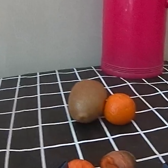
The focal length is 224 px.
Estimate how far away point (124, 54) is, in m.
0.41
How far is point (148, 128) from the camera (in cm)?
27.4
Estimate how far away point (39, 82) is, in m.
0.39
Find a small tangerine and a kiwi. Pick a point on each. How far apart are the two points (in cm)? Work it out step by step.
Small tangerine: at (119, 109), depth ≈ 26.4 cm
Kiwi: at (86, 101), depth ≈ 26.1 cm
Offset in the image plane ≈ 4.0 cm
Depth offset = 26.4 - 26.1 = 0.3 cm
Total distance = √(offset in the image plane² + depth offset²) = √(4.0² + 0.3²) = 4.0 cm
